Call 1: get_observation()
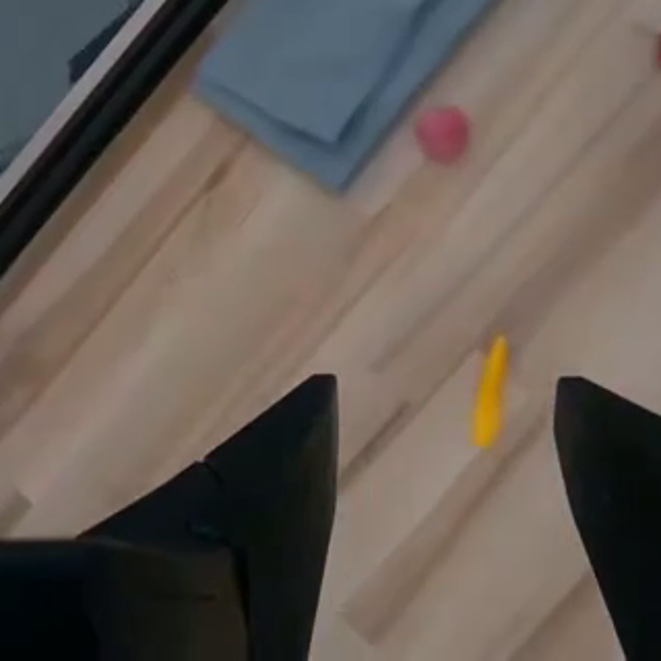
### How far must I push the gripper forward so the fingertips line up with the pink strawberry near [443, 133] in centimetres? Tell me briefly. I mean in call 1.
Roughly 29.3 cm.

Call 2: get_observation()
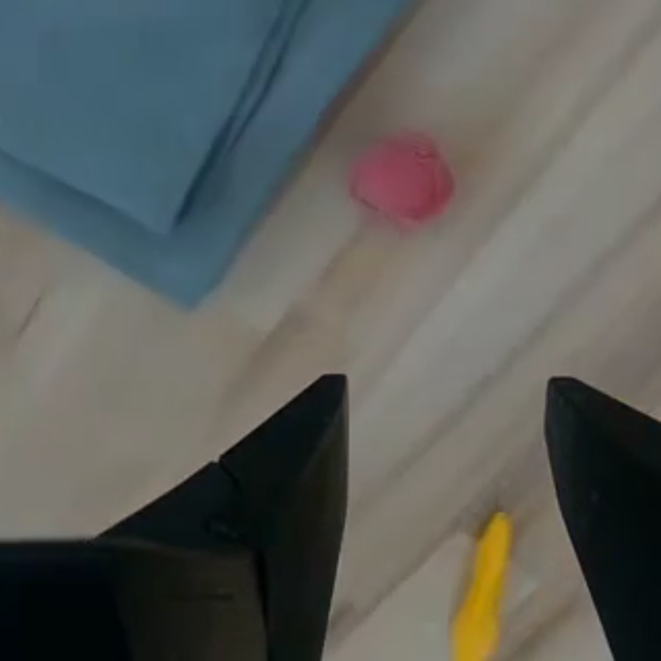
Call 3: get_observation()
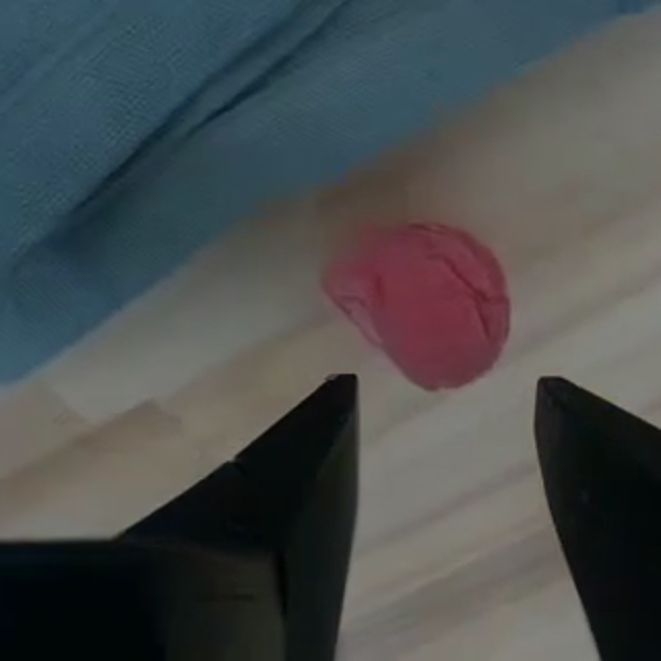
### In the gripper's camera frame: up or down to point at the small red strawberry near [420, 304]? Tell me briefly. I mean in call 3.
Up, toward the small red strawberry near [420, 304].

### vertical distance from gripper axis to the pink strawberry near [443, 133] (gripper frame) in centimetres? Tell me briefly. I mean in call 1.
1.2 cm up in the tool frame.

